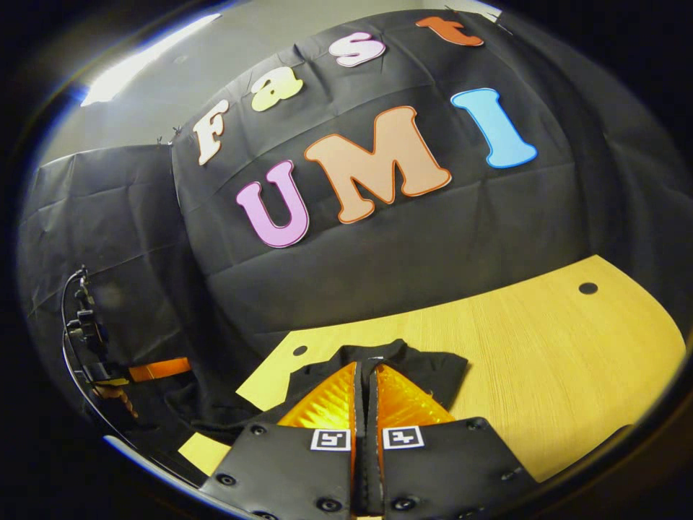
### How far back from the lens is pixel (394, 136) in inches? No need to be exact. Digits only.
23

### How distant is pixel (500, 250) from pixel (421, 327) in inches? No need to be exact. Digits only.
13

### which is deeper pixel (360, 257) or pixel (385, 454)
pixel (360, 257)

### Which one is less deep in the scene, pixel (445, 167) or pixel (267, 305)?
pixel (445, 167)

